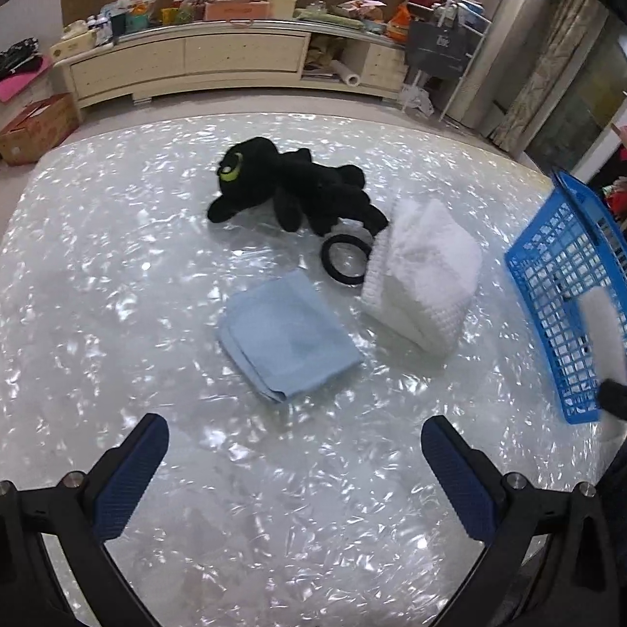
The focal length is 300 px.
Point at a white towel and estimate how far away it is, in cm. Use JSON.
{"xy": [419, 288], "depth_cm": 18.9}
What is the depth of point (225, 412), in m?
0.18
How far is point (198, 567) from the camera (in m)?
0.13
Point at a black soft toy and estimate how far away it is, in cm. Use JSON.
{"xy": [254, 173], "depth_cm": 19.9}
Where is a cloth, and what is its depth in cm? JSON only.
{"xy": [283, 338], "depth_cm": 20.0}
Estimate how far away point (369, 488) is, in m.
0.17
